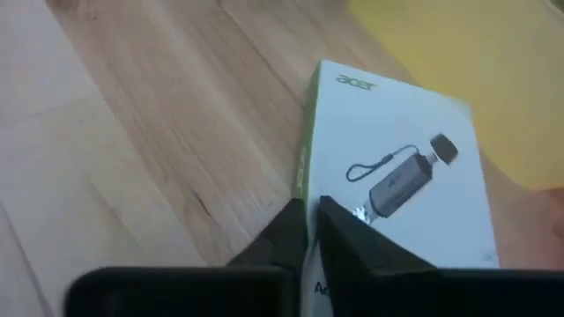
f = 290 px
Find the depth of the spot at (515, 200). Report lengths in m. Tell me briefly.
Somewhere near 0.116 m.
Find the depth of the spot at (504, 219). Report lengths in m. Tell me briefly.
Somewhere near 0.111 m.
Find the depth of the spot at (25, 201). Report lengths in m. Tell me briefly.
Somewhere near 0.070 m.
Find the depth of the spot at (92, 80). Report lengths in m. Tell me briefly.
Somewhere near 0.085 m.
